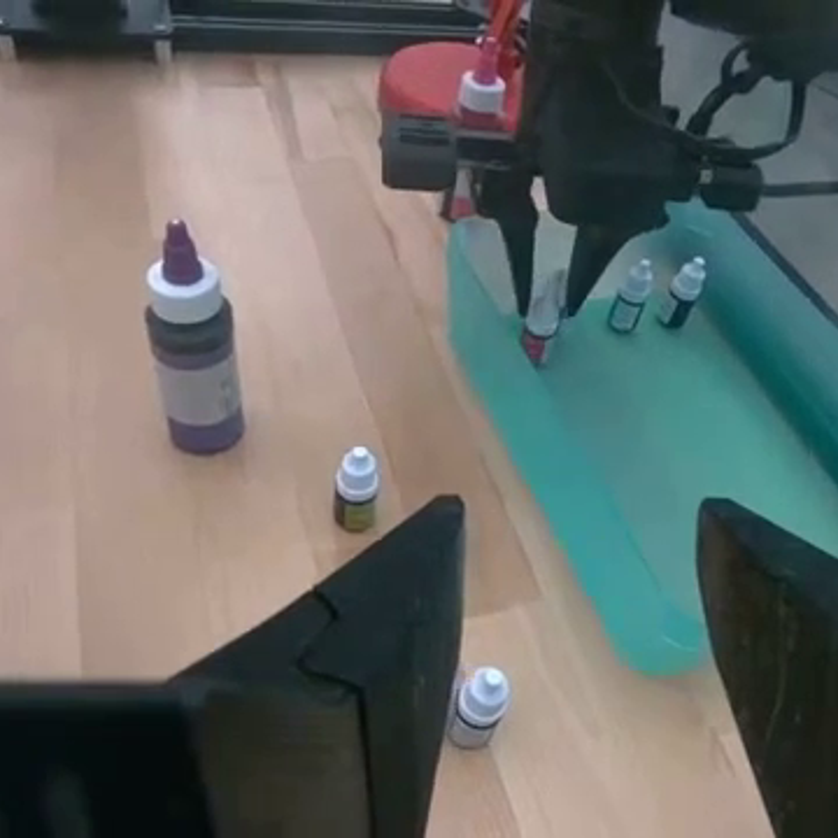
**Please indicate whether the small white-capped bottle at <483, 694> is to the right or left of the gripper jaws in the image.**
left

**Is the small white-capped bottle at <483, 694> down or up from the teal tray at <736, 408>, going by the image?**
down

**Answer farther or closer: relative to the camera, which way must the purple bottle at <189, 315> move to reach the teal tray at <736, 408>?**
farther

**Taking the teal tray at <736, 408> as the fixed target, in which direction, right or left, must the small white-capped bottle at <483, 694> travel within the frame?**
right

